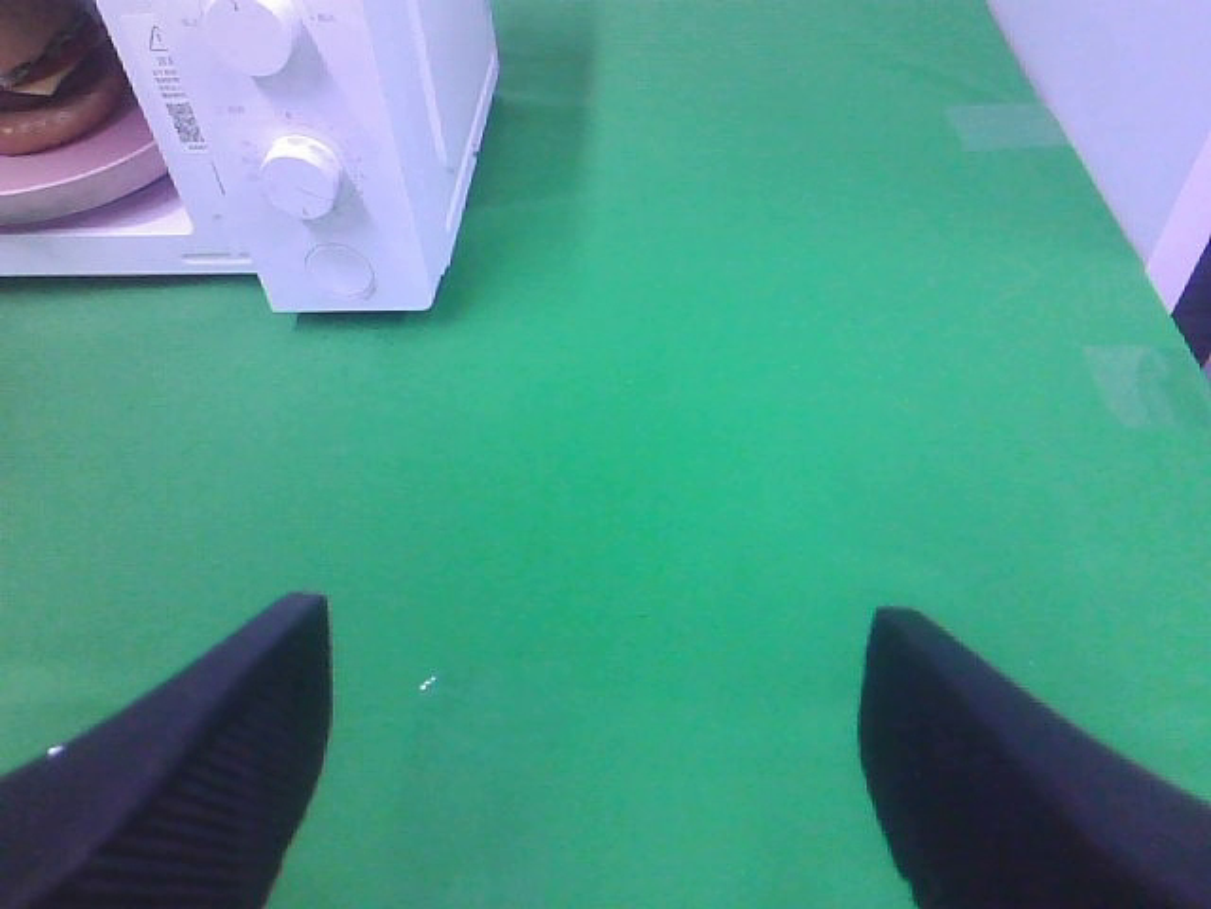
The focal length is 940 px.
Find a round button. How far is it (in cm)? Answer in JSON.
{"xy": [254, 36], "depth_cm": 40.5}
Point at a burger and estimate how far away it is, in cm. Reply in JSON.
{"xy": [61, 71], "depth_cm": 52.0}
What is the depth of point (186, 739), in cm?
8.0
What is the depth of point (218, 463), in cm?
47.9
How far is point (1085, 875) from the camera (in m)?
0.075
